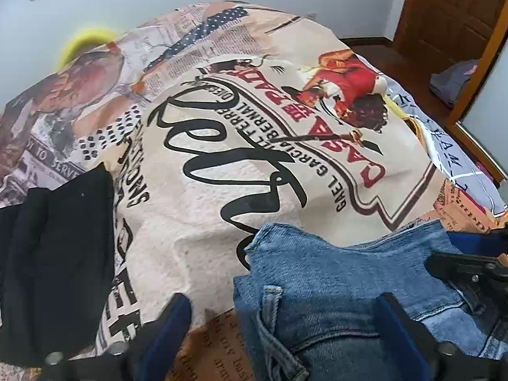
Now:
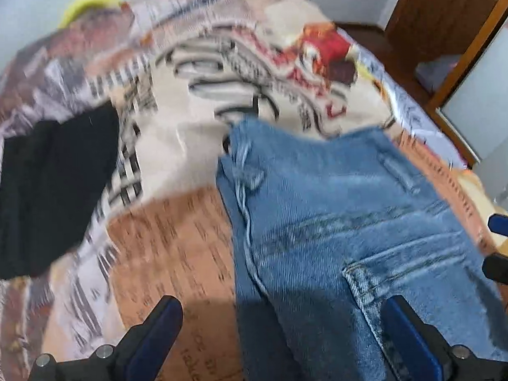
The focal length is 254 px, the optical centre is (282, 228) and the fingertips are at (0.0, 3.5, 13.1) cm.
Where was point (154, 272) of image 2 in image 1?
out of view
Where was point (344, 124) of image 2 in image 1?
[382, 190]
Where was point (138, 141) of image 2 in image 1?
[130, 250]
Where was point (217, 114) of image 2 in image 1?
[225, 210]
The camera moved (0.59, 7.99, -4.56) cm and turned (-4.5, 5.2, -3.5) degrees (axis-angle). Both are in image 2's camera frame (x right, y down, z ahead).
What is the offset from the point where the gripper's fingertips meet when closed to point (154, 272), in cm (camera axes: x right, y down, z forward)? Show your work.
In image 1: out of view, so can't triangulate
Estimated depth ≈ 16.4 cm
Right of the camera ≈ -9.2 cm
Down from the camera ≈ 3.1 cm
From the fingertips = (right, down, depth) - fingertips = (-9.2, 3.1, 16.4) - (0.0, 3.5, 13.1) = (-9.2, -0.4, 3.3) cm
Would the fingertips close on that exact spot? no
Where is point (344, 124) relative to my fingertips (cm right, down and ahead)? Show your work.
In image 1: (382, 190)
Lens distortion: too large to triangulate
Estimated depth ≈ 29.7 cm
Right of the camera ≈ 7.8 cm
Down from the camera ≈ -13.3 cm
From the fingertips = (right, down, depth) - fingertips = (7.8, -13.3, 29.7) - (0.0, 3.5, 13.1) = (7.8, -16.8, 16.6) cm
Would the fingertips close on that exact spot? no
